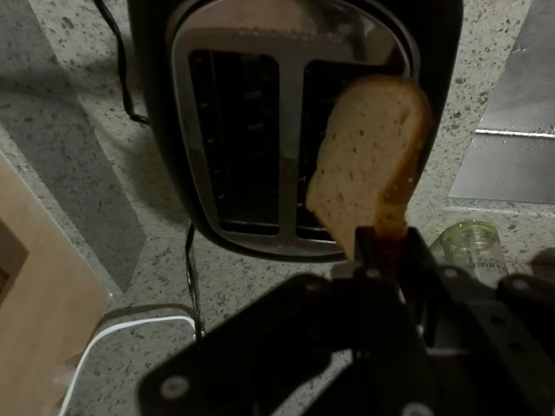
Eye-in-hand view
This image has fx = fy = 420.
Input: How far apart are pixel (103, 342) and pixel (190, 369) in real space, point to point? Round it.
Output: Roughly 58 cm
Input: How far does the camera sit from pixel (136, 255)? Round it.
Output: Roughly 69 cm
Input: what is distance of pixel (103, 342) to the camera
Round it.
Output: Roughly 61 cm
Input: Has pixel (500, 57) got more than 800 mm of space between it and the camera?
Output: No
